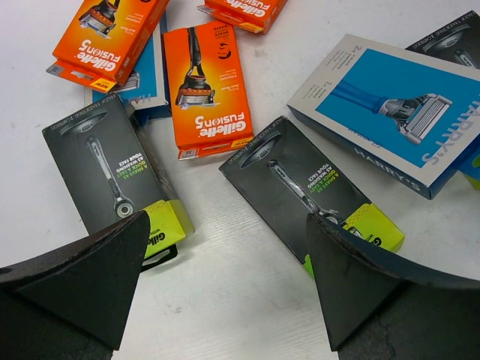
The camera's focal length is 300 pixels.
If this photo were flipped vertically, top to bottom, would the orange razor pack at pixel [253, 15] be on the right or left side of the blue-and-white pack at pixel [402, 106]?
left
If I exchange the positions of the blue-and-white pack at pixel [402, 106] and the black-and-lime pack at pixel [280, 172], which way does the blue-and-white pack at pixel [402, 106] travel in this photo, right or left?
left
